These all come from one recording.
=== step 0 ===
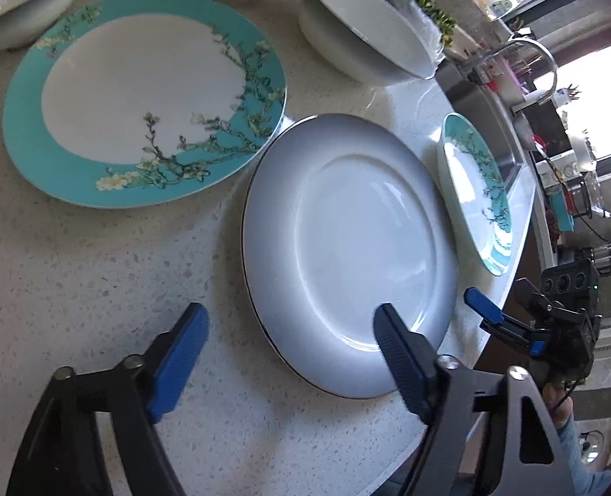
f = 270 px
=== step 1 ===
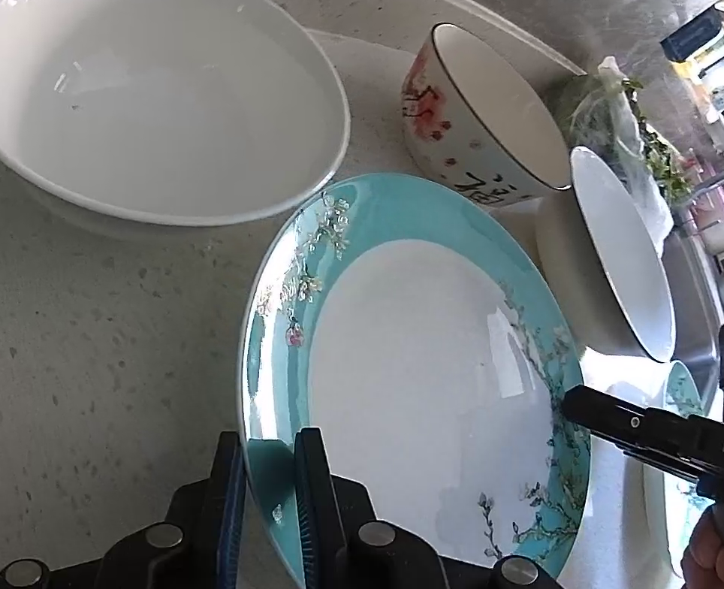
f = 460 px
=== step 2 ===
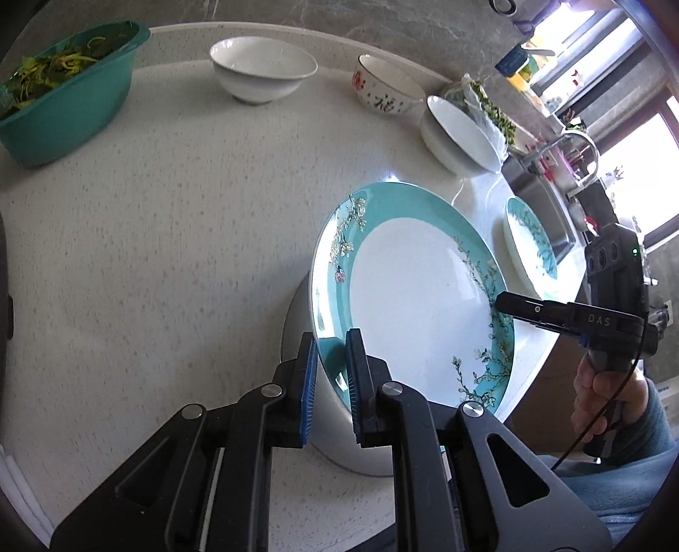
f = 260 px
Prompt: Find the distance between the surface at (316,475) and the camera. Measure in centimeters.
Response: About 17 centimeters.

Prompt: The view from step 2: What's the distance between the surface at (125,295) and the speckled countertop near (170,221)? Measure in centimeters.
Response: About 7 centimeters.

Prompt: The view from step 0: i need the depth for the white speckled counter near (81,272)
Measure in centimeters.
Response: About 9 centimeters.

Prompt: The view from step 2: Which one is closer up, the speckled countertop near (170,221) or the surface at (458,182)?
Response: The speckled countertop near (170,221).

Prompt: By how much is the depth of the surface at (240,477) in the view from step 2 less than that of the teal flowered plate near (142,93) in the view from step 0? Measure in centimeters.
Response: 6 centimeters.

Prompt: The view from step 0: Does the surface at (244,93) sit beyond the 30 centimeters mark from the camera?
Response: No.

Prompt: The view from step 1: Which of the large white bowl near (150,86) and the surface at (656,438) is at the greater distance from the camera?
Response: The surface at (656,438).

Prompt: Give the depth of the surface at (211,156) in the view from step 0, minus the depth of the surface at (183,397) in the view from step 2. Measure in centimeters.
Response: -4 centimeters.

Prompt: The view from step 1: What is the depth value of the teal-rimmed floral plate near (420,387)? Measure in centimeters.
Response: About 18 centimeters.

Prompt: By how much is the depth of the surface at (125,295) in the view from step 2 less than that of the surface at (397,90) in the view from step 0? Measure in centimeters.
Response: 16 centimeters.

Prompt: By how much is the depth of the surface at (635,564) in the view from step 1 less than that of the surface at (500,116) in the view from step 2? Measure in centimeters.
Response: 15 centimeters.

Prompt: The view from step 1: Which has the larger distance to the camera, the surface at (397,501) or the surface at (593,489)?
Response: The surface at (593,489).

